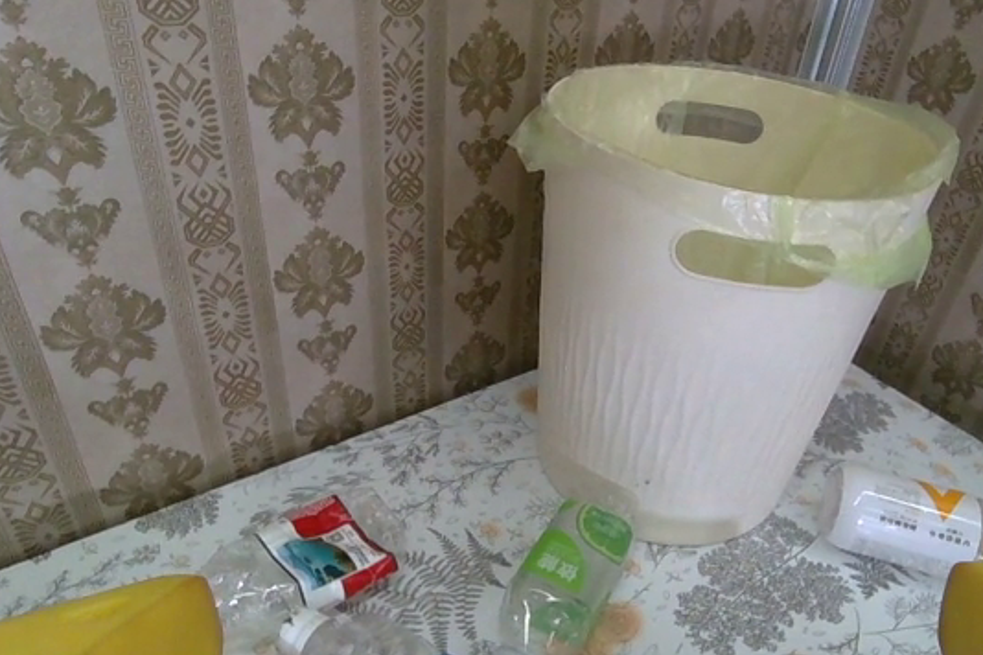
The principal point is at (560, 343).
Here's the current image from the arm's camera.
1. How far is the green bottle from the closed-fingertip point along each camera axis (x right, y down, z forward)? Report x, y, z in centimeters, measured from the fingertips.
(0.4, 10.9, 36.6)
